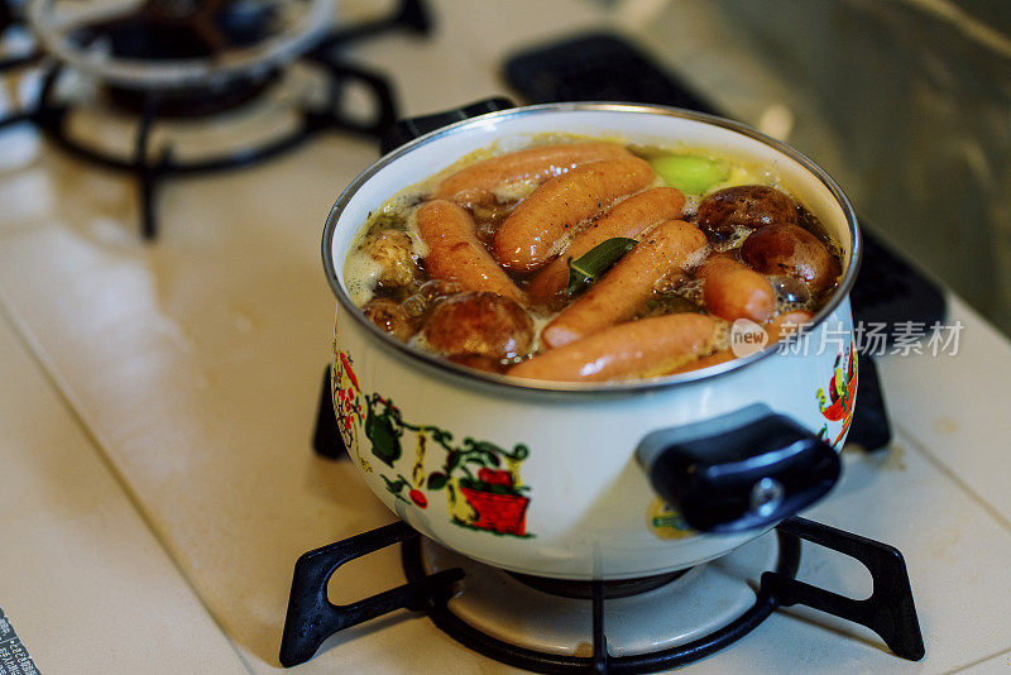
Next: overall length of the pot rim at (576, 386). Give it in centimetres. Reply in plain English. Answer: Best guess, 20.7 centimeters.
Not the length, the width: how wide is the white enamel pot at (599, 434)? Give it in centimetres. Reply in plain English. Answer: Approximately 20.4 centimeters.
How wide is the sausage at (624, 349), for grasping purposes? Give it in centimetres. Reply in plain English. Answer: That'd be about 2.2 centimeters.
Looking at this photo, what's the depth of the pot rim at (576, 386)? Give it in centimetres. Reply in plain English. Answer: 58.5 centimeters.
